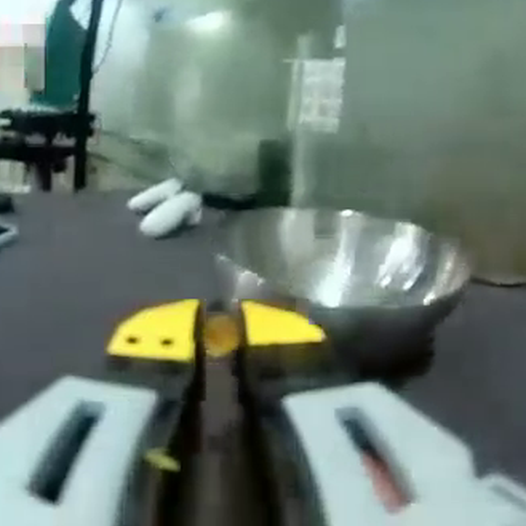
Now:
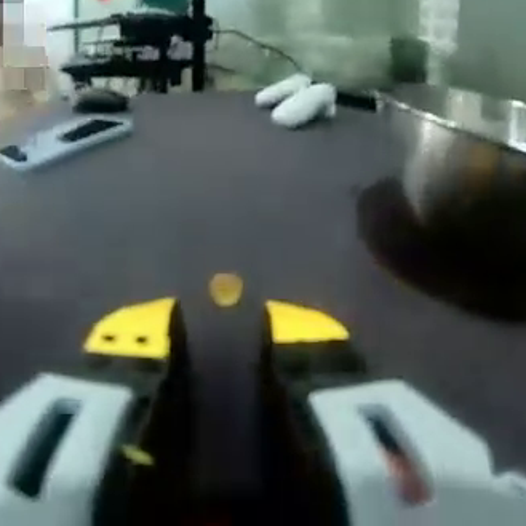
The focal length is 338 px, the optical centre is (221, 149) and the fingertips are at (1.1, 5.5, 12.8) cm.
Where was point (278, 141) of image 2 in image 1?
[148, 250]
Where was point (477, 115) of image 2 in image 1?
[309, 233]
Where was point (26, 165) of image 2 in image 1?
out of view
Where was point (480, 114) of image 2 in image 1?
[312, 231]
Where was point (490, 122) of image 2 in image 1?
[320, 240]
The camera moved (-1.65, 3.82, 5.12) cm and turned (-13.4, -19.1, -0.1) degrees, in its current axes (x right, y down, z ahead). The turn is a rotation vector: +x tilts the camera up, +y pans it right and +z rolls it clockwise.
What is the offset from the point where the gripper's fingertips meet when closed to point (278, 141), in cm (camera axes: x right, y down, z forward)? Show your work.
Match in image 1: (148, 250)
Lens distortion: too large to triangulate
Estimated depth ≈ 38.1 cm
Right of the camera ≈ 6.6 cm
Down from the camera ≈ -0.9 cm
From the fingertips = (right, down, depth) − fingertips = (6.6, -0.9, 38.1) − (1.1, 5.5, 12.8) = (5.5, -6.4, 25.3) cm
Between the fingers? no
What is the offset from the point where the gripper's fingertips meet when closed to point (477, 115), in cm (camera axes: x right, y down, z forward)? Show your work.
Match in image 1: (309, 233)
Lens distortion: too large to triangulate
Estimated depth ≈ 21.7 cm
Right of the camera ≈ 21.0 cm
Down from the camera ≈ -2.7 cm
From the fingertips = (right, down, depth) − fingertips = (21.0, -2.7, 21.7) − (1.1, 5.5, 12.8) = (19.9, -8.2, 8.9) cm
Between the fingers? no
